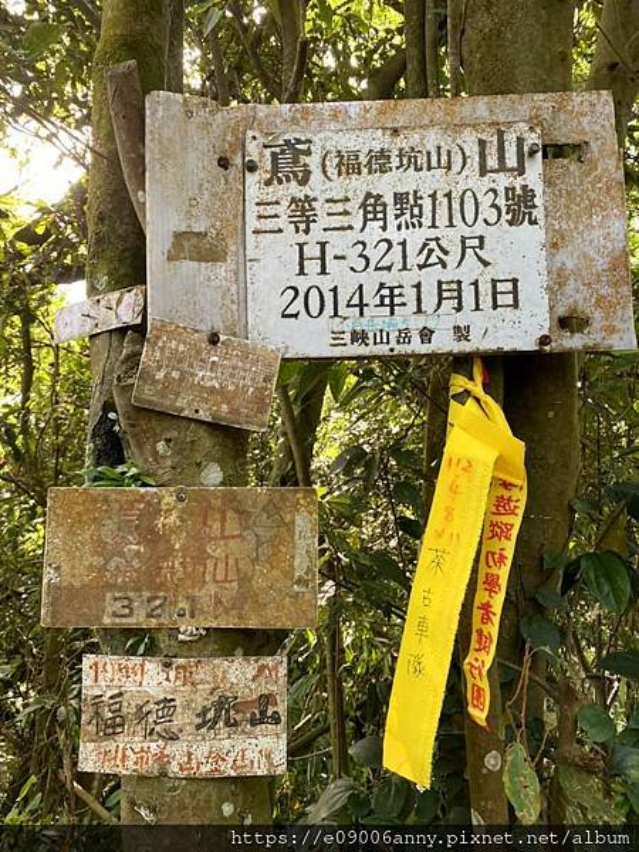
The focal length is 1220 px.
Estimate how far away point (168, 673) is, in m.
1.14
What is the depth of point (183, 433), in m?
1.18
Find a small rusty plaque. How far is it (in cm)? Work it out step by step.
Position in the image: (182, 558)
Edges: (46, 558), (315, 558)
Size in the image = 315 - 46 = 269 px
Real size ≈ 25.4 cm
Distance = focal length × real size / size in the image = 1220 × 25.4 / 269 = 115.2 cm
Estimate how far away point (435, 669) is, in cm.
113.9
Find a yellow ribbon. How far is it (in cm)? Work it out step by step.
Position in the image: (448, 575)
Edges: (413, 780), (477, 358)
Size in the image = √((477 - 413)² + (780 - 358)²) = 427 px
Real size ≈ 40.6 cm
Distance = focal length × real size / size in the image = 1220 × 40.6 / 427 = 116.0 cm
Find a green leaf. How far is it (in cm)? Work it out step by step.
Position in the image: (521, 784)
Edges: (511, 743), (531, 824)
Size in the image = √((531 - 511)² + (824 - 743)²) = 83 px
Real size ≈ 7.6 cm
Distance = focal length × real size / size in the image = 1220 × 7.6 / 83 = 111.7 cm
